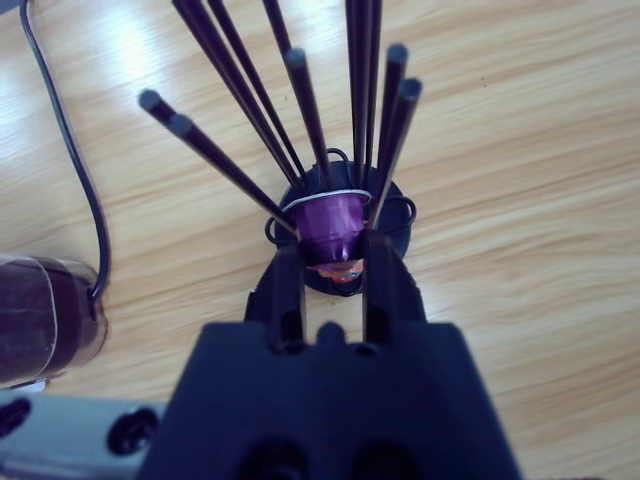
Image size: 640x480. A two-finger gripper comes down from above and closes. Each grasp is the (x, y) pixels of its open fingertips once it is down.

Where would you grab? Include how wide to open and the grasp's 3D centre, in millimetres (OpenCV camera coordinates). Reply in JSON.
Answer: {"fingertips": [[202, 212], [259, 131]], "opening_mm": 27, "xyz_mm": [-27, -23, 81]}

